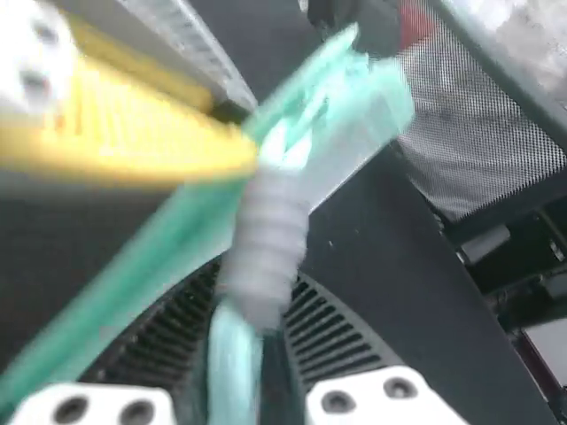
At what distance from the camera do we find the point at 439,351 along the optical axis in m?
0.372

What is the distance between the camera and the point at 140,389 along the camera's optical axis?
2.86 inches

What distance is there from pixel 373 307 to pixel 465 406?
4.62 inches

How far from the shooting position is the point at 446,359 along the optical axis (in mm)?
371

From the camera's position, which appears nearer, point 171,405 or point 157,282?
point 171,405

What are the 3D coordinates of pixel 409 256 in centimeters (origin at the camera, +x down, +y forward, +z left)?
(4.5, 41.6, -11.9)

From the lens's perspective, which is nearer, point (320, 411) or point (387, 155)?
point (320, 411)

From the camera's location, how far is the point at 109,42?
0.109 meters

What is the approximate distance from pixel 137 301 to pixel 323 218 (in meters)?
0.255

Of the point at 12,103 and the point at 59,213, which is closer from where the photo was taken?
the point at 12,103

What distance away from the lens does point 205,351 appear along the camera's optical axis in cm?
9.1

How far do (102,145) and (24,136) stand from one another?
13mm

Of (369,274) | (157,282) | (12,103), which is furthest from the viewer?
(369,274)

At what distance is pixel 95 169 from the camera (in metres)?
0.074

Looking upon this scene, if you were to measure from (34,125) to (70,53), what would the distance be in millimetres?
19

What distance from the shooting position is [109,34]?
0.107 meters

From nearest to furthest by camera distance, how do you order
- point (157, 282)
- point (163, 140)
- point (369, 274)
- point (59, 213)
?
point (163, 140)
point (157, 282)
point (59, 213)
point (369, 274)

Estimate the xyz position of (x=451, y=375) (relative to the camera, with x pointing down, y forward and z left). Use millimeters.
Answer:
(148, 364, -141)

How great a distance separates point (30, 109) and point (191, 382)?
5.7 cm

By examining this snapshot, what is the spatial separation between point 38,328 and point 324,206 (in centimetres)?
25.0

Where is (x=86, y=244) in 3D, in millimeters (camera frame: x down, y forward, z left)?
(21, 268, 140)

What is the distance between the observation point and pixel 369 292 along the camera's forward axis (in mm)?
366

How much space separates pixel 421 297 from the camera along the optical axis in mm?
395
